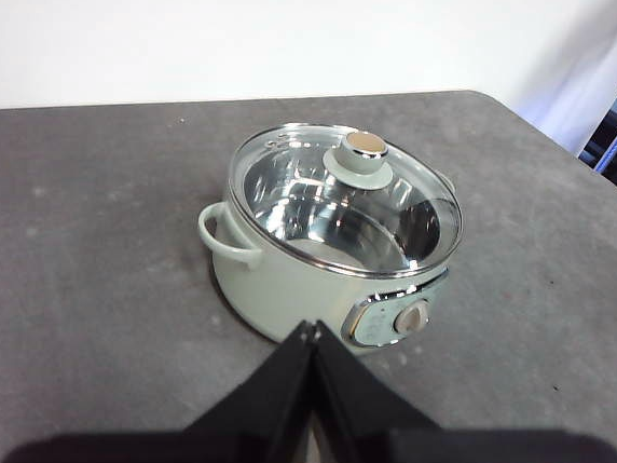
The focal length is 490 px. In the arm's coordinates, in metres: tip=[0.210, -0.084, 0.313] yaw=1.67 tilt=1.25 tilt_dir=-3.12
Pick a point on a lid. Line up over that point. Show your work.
Lid: pixel (306, 202)
Going straight down, the gripper lands: below the picture
Offset right in the picture ≈ 0.043 m
Offset up in the picture ≈ 0.383 m
Picture right, in the arm's axes = (cos(yaw), sin(yaw)) = (cos(1.67), sin(1.67)) = (-0.099, 0.995)
Picture up, in the arm's axes = (-sin(yaw), cos(yaw)) = (-0.995, -0.099)
Move = offset right × picture right + offset up × picture up = 0.043 × (-0.099, 0.995) + 0.383 × (-0.995, -0.099) = (-0.385, 0.005) m
New position = tip + move = (0.210, -0.084) + (-0.385, 0.005) = (-0.175, -0.079) m
Distance to move = √((-0.385)² + 0.005²) = 0.385 m
Lined up before the move (within 0.02 m)? 0.385 ≥ 0.02, so no
